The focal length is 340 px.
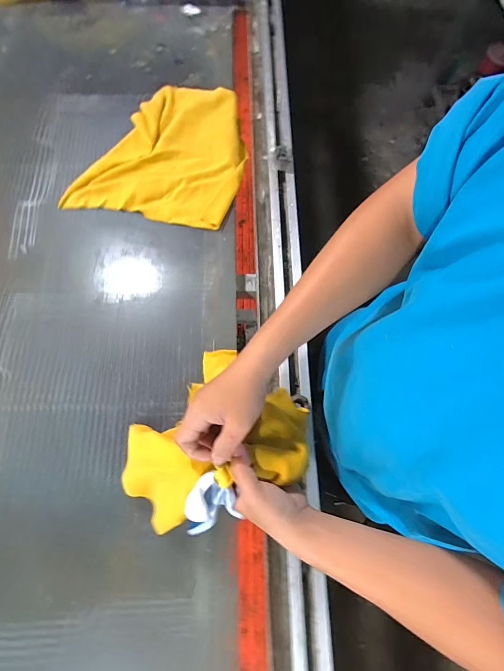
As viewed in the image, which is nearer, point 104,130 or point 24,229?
point 24,229

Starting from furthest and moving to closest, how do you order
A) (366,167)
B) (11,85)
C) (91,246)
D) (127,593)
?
(366,167) → (11,85) → (91,246) → (127,593)

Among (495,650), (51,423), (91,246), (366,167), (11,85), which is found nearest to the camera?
(495,650)

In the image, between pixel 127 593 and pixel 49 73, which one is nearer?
pixel 127 593

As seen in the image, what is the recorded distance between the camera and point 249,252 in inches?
38.67

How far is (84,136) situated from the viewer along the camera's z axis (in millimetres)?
731

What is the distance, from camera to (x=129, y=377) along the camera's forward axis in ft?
1.907

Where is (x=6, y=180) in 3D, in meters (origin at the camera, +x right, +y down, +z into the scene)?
(-0.496, -0.313, 0.691)

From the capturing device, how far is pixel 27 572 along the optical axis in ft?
1.591

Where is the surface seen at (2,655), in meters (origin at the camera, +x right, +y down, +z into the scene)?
(-0.334, 0.429, 0.457)

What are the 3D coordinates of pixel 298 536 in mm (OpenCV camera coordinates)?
(51, 220, 374)

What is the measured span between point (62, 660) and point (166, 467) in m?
0.299

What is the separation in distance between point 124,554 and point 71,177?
2.308 ft

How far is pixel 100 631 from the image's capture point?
0.466 m

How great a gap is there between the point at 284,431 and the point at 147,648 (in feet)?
1.184

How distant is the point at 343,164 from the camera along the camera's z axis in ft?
5.766

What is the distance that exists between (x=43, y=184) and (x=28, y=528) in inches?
24.55

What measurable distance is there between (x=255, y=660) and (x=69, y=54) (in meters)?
1.395

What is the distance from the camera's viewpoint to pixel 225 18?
86.9cm

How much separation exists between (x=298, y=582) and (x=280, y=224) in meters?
0.585

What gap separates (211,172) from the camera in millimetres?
719

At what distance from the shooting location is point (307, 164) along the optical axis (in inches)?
67.21

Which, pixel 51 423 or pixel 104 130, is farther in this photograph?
pixel 104 130
